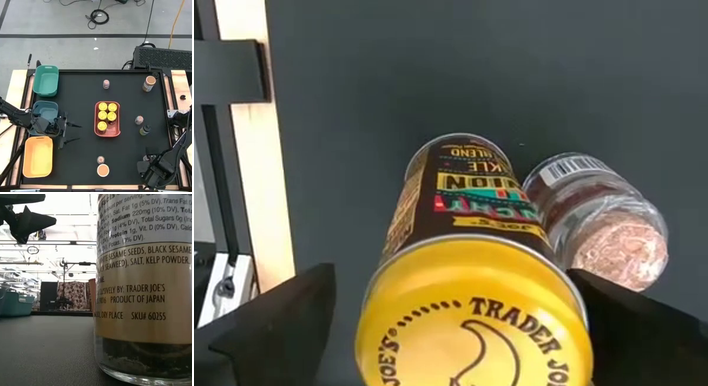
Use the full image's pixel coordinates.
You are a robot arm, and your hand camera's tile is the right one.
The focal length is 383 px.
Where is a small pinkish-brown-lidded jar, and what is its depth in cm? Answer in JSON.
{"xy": [602, 224], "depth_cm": 12.1}
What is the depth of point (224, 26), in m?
0.155
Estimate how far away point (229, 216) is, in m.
0.190
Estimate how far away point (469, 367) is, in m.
0.076
